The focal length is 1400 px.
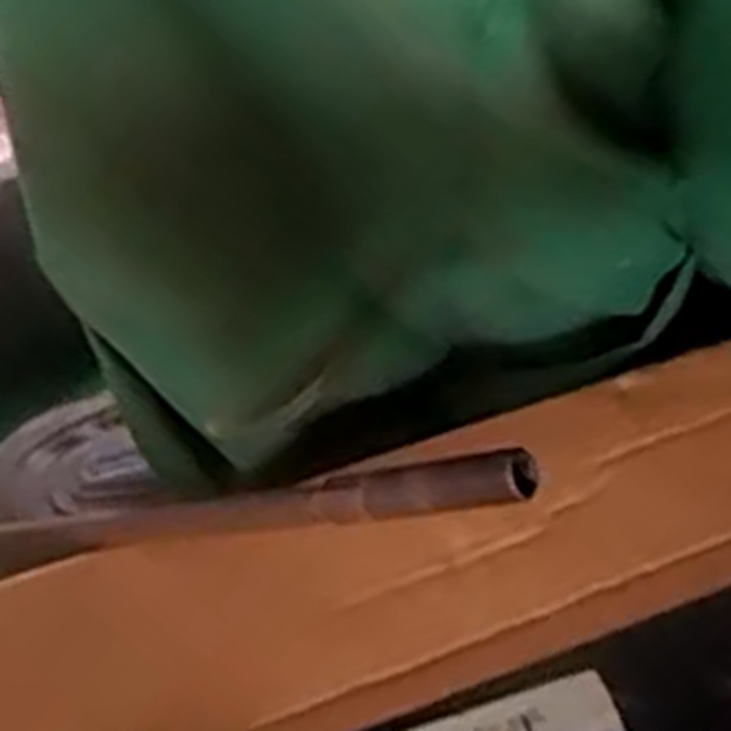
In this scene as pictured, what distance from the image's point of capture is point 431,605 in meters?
0.330

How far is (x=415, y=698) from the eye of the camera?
1.039 ft

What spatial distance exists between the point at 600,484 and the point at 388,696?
75mm

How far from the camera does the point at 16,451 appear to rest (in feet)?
1.420

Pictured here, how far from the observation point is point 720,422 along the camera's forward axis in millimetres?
353

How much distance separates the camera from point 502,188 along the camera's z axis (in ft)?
1.057

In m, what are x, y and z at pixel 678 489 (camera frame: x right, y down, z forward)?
(0.078, 0.031, 0.343)

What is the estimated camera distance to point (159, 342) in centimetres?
31.6

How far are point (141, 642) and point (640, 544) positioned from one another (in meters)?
0.121

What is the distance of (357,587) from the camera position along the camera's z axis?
1.100 ft

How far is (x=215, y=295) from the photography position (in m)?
0.307

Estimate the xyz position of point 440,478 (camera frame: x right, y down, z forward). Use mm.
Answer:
(15, 22, 271)

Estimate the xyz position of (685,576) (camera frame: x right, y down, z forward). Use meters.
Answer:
(0.076, 0.050, 0.328)

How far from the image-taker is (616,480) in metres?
0.344
